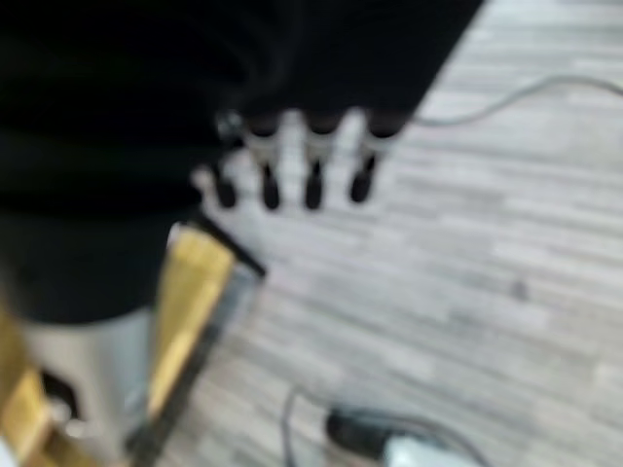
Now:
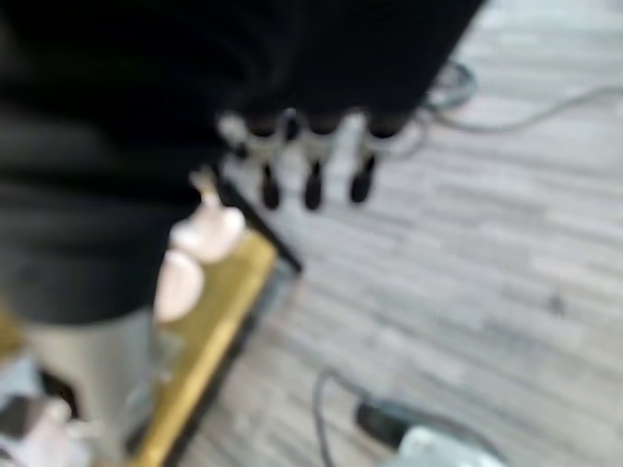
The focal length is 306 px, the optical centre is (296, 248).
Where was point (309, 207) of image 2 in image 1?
on the gripper
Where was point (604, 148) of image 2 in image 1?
[556, 133]
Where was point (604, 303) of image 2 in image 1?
[568, 285]
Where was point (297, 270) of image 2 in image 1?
[260, 275]
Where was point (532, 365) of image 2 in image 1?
[501, 354]
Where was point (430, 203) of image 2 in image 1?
[392, 198]
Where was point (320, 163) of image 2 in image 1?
on the gripper
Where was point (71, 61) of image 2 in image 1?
on the gripper
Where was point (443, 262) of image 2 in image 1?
[407, 255]
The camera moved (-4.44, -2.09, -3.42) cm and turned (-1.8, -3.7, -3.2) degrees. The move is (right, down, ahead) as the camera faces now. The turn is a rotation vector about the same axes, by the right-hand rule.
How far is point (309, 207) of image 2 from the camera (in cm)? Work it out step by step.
Match in image 1: it moves with the camera, so can't triangulate
Depth by eye ≈ 15.5 cm
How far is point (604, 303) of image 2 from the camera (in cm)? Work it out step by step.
Match in image 1: (568, 285)
Lens distortion: small
Without the rotation = (568, 285) rotated by (1.8, 3.7, 3.2) degrees = (602, 294)
Disparity in y = 294 − 303 = -9 px, too small to triangulate
Depth by eye ≈ 57.0 cm
